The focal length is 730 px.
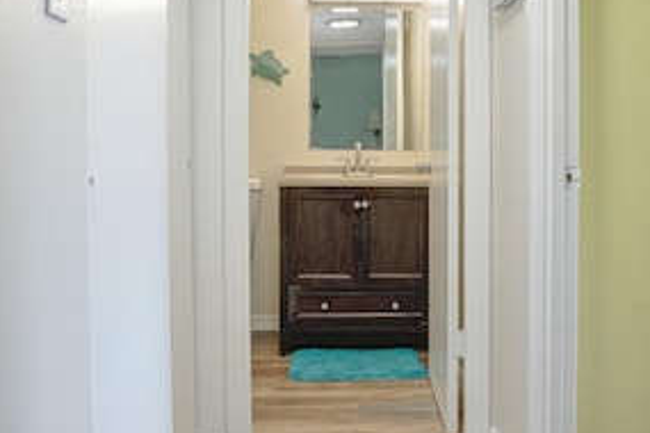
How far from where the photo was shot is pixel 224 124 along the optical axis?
2.56 m

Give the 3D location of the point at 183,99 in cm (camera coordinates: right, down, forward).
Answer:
(-45, -38, 238)

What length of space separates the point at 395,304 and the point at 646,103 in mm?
2075

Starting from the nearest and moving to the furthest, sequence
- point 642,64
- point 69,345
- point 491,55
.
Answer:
point 69,345
point 642,64
point 491,55

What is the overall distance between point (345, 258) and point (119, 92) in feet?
8.13

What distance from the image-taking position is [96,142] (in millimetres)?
1314

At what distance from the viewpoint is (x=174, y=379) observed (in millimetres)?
2241

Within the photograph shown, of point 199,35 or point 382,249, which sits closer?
point 199,35

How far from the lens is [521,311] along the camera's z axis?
212cm

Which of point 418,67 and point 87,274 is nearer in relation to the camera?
point 87,274

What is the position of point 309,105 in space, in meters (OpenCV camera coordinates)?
(-0.09, -0.67, 4.36)

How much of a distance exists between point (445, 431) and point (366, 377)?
74cm

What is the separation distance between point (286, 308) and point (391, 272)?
0.58 meters

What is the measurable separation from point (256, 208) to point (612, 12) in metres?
2.62

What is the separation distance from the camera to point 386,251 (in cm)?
384

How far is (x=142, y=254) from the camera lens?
65.3 inches

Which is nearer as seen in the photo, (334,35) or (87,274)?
(87,274)

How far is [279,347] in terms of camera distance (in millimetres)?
3989

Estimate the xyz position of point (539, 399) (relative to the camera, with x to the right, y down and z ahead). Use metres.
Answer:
(0.59, 0.50, 1.99)

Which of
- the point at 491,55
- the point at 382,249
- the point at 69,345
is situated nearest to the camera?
the point at 69,345

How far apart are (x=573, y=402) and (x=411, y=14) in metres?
2.90

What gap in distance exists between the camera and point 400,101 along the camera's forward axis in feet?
14.2

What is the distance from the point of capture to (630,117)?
6.60 feet
